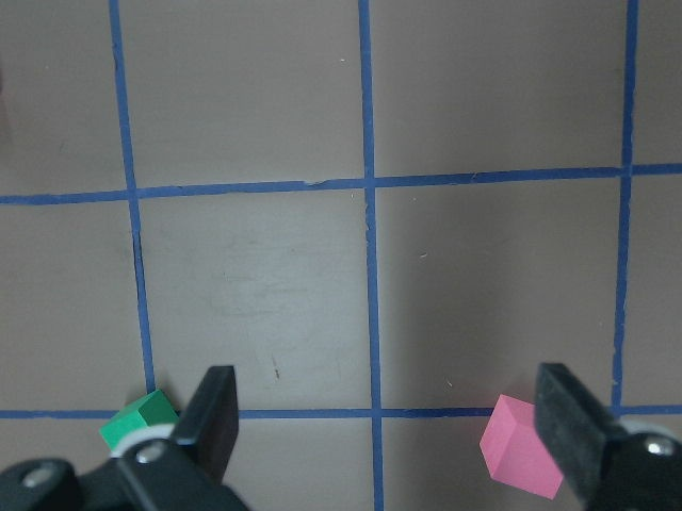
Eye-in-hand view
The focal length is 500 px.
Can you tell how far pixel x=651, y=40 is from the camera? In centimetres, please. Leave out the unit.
44.4
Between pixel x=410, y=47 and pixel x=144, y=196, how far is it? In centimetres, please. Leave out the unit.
29.6
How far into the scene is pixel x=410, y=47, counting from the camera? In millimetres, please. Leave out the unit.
459
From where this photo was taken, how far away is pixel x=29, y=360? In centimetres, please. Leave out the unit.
53.4
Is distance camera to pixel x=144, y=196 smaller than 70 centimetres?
yes
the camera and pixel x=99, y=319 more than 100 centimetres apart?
no
